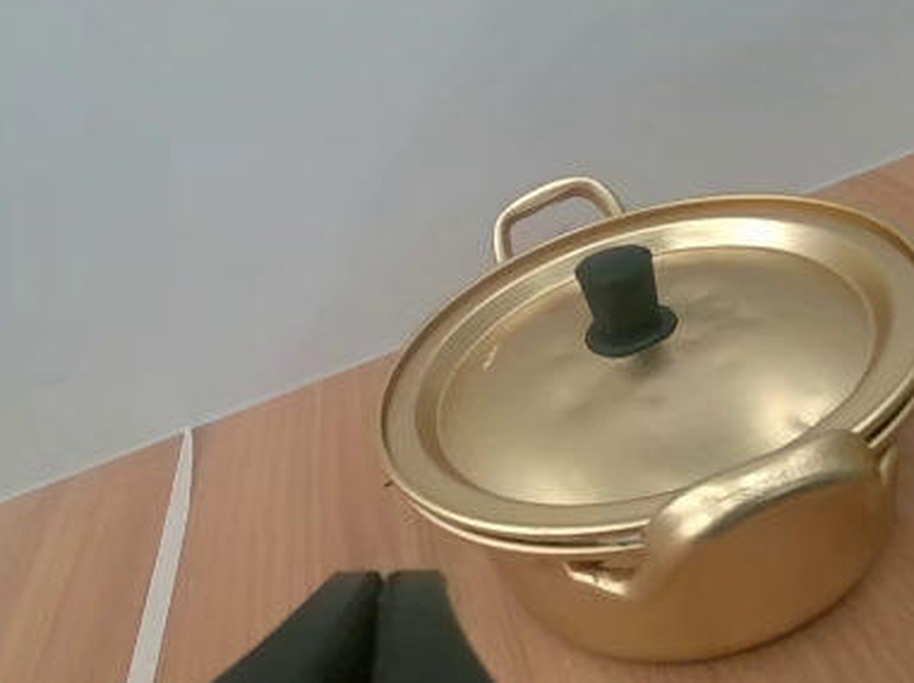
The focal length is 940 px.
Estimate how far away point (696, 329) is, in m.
0.271
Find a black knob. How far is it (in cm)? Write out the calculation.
Pixel: (617, 283)
Edge pixels: (600, 253), (639, 351)
Span in the image = √((639 − 600)² + (351 − 253)²) = 105 px
Actual span ≈ 3.1 cm
Distance = focal length × actual span ÷ span in the image = 940 × 3.1 ÷ 105 = 27.8 cm
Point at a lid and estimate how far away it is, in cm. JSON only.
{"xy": [555, 403], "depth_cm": 26.9}
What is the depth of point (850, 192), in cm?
47.6
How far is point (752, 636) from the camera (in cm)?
25.9
